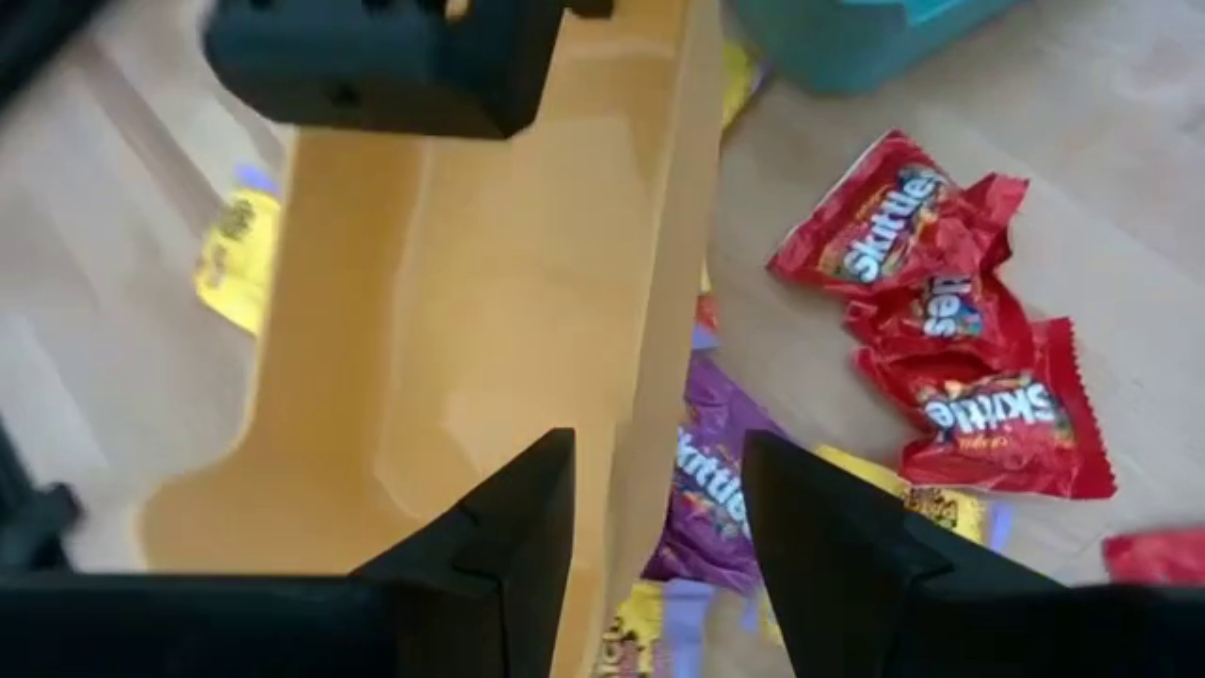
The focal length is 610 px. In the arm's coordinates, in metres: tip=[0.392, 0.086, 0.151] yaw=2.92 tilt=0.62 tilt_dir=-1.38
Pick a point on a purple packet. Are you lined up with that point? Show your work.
Purple packet: pixel (705, 548)
Where the gripper would land if lowered vertically: (726, 458)
Error right in the image ≈ -0.009 m
Error up in the image ≈ -0.034 m
Image right, in the arm's axes = (cos(yaw), sin(yaw)) = (cos(2.92), sin(2.92)) = (-0.976, 0.220)
Image up, in the arm's axes = (-sin(yaw), cos(yaw)) = (-0.220, -0.976)
Move = error right · image right + error up · image up = -0.009 · (-0.976, 0.220) + (-0.034) · (-0.220, -0.976) = (0.016, 0.031) m
Goal = tip + move = (0.392, 0.086) + (0.016, 0.031) = (0.408, 0.117) m
Distance to move = √(0.016² + 0.031²) = 0.035 m
Lined up (within 0.02 m)? 0.035 ≥ 0.02, so no
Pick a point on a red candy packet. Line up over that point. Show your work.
Red candy packet: pixel (897, 226)
Where the gripper would land if lowered vertically: (726, 458)
Error right in the image ≈ 0.071 m
Error up in the image ≈ 0.091 m
Image right, in the arm's axes = (cos(yaw), sin(yaw)) = (cos(2.92), sin(2.92)) = (-0.976, 0.220)
Image up, in the arm's axes = (-sin(yaw), cos(yaw)) = (-0.220, -0.976)
Move = error right · image right + error up · image up = 0.071 · (-0.976, 0.220) + 0.091 · (-0.220, -0.976) = (-0.089, -0.073) m
Goal = tip + move = (0.392, 0.086) + (-0.089, -0.073) = (0.303, 0.013) m
Distance to move = √((-0.089)² + (-0.073)²) = 0.115 m
Lined up to begin with (within 0.02 m)? 0.115 ≥ 0.02, so no
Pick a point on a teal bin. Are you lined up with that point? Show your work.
Teal bin: pixel (838, 44)
Where the gripper would land if lowered vertically: (726, 458)
Error right in the image ≈ 0.052 m
Error up in the image ≈ 0.164 m
Image right, in the arm's axes = (cos(yaw), sin(yaw)) = (cos(2.92), sin(2.92)) = (-0.976, 0.220)
Image up, in the arm's axes = (-sin(yaw), cos(yaw)) = (-0.220, -0.976)
Move = error right · image right + error up · image up = 0.052 · (-0.976, 0.220) + 0.164 · (-0.220, -0.976) = (-0.087, -0.149) m
Goal = tip + move = (0.392, 0.086) + (-0.087, -0.149) = (0.305, -0.063) m
Distance to move = √((-0.087)² + (-0.149)²) = 0.173 m
Lined up (within 0.02 m)? 0.173 ≥ 0.02, so no
